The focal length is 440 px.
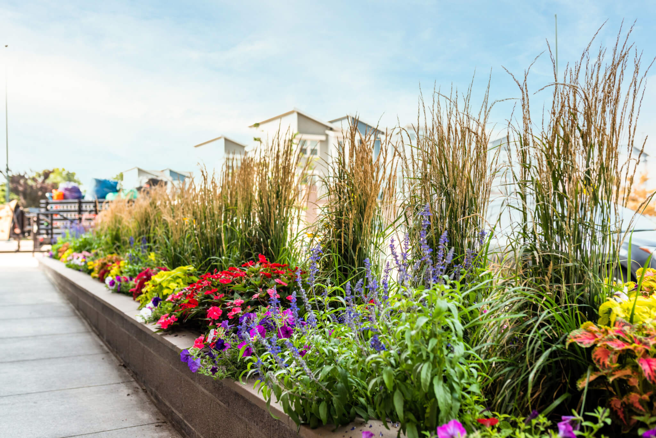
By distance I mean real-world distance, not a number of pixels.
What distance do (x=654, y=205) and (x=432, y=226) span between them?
0.95 metres

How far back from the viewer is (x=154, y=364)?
8.66 feet

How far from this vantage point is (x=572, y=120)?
57.8 inches

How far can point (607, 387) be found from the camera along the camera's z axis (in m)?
1.16

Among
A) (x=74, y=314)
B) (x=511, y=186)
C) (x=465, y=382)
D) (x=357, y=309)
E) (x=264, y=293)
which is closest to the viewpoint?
(x=465, y=382)

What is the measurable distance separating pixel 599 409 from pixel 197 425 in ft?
5.66

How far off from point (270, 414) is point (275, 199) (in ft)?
5.58

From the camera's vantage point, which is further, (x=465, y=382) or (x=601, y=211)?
(x=601, y=211)

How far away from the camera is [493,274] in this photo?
1501 mm

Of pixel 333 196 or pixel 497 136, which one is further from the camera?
pixel 333 196

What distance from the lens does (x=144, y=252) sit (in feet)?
16.4

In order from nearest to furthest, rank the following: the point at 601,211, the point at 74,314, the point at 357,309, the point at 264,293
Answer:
the point at 601,211 → the point at 357,309 → the point at 264,293 → the point at 74,314

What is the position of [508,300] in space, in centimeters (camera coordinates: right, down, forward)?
(53, 24, 128)

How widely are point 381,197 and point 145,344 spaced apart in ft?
5.80

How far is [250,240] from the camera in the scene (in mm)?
3182

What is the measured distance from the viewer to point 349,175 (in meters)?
2.35

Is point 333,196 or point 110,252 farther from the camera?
point 110,252

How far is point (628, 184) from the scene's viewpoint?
1525mm

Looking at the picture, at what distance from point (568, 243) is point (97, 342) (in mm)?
3866

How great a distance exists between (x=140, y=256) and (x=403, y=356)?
4.24 metres

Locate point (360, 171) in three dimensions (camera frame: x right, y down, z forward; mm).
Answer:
(166, -242, 2227)

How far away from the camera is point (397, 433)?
1.24 metres

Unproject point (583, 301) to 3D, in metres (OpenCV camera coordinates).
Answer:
(0.83, 0.27, 1.42)
